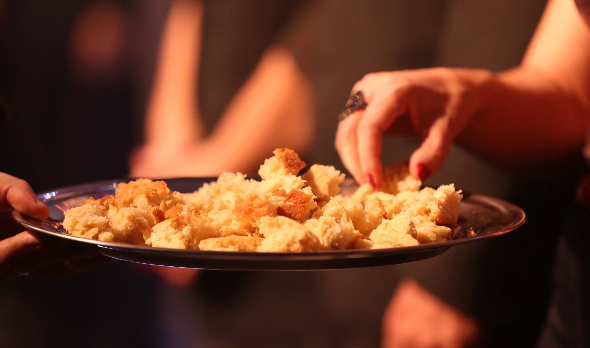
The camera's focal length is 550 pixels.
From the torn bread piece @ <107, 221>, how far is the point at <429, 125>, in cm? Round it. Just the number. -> 35
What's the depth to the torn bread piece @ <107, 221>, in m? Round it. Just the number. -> 0.41
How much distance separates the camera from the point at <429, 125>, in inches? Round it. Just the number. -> 23
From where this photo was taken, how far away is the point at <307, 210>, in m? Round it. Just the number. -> 0.43
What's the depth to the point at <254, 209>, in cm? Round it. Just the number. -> 40
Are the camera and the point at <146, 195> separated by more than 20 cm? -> Yes.
